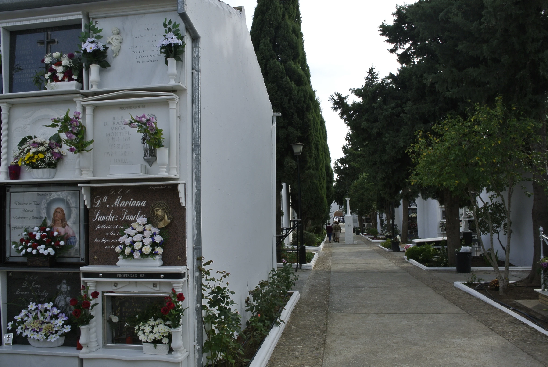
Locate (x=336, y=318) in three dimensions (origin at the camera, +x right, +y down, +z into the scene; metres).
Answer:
(1.16, 2.50, 7.58)

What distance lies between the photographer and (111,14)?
468 centimetres

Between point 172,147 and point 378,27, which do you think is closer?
point 172,147

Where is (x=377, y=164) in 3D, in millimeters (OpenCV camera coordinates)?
(3460, -644, 13703)

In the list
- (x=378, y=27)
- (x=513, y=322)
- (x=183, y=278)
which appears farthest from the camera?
(x=378, y=27)

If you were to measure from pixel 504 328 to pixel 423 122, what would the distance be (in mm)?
7515

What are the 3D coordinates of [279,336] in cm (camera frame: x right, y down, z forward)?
(8, 240, 645)

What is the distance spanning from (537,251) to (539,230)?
23.5 inches

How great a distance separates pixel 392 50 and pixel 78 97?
39.9 ft

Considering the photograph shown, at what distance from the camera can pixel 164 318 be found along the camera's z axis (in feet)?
13.7

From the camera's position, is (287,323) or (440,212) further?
(440,212)

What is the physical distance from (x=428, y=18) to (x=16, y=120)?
9998mm

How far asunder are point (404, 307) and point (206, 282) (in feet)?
16.8

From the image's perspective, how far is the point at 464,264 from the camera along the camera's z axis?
12516mm

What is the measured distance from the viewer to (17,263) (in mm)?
4820

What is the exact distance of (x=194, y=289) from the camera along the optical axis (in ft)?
14.3

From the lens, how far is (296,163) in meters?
14.8

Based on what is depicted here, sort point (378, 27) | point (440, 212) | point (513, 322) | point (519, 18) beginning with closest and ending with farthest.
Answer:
point (513, 322)
point (519, 18)
point (378, 27)
point (440, 212)

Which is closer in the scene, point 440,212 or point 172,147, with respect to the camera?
point 172,147

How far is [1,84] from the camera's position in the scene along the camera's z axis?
16.6ft

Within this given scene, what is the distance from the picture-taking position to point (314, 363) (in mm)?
5320

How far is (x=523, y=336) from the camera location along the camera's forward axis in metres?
6.13

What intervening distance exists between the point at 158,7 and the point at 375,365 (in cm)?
500
